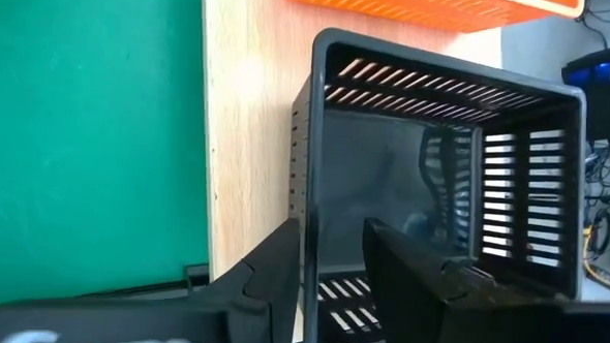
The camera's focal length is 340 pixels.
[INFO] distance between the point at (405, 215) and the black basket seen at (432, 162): 3.4 centimeters
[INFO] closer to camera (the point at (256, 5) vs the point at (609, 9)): the point at (256, 5)
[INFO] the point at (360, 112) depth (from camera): 17.0 centimeters
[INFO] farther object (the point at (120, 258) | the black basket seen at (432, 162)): the point at (120, 258)
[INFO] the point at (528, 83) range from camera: 13.8 centimeters
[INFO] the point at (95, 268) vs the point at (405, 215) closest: the point at (405, 215)
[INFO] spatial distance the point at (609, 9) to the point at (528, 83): 226.9 centimeters
